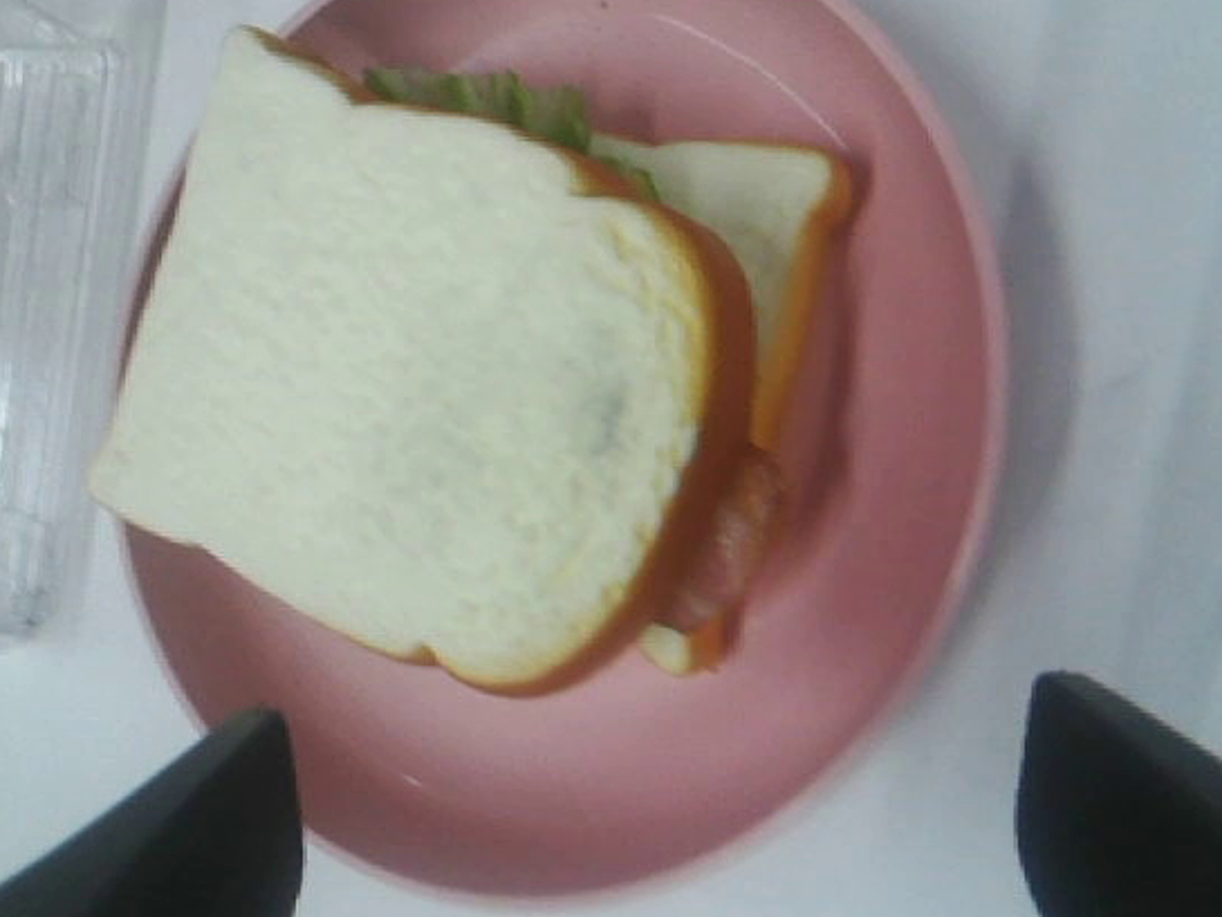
### Quick check: width of the sandwich at [465, 353] in centimetres?
13.5 cm

### I want to know how far the sandwich at [465, 353] is from the camera. I need it in centimetres.
21.1 cm

### How far away from the viewer does the plate at [608, 781] sit in centimetres?
25.2 cm

